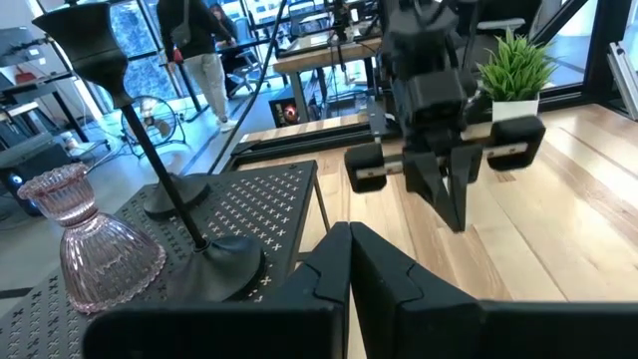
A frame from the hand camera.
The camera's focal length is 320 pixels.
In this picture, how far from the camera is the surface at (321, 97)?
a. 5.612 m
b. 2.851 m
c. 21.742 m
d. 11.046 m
b. 2.851 m
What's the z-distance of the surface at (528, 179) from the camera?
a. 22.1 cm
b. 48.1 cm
b. 48.1 cm
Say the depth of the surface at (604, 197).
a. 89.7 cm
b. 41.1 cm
b. 41.1 cm
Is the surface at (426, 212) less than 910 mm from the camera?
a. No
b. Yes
b. Yes
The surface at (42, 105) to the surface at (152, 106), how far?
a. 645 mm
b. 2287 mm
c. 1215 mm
c. 1215 mm
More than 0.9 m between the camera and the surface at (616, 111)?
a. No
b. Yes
a. No
